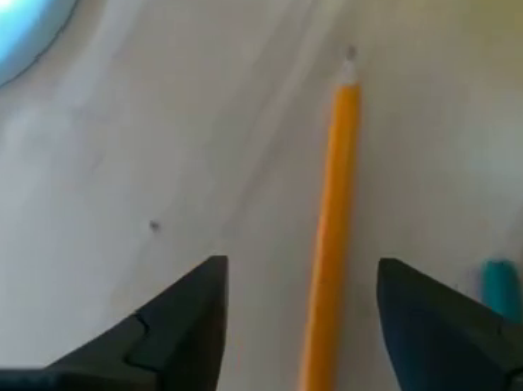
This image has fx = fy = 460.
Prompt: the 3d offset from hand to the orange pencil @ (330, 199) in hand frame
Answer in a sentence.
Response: In the end effector's own frame, reaching the orange pencil @ (330, 199) takes a move of 0.7 cm to the right, 1.2 cm up and 2.5 cm forward.

